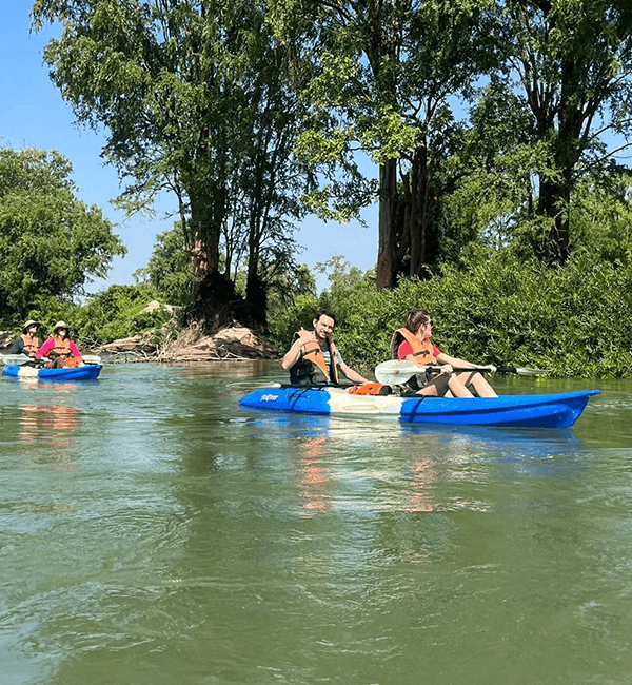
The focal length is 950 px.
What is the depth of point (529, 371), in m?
12.148
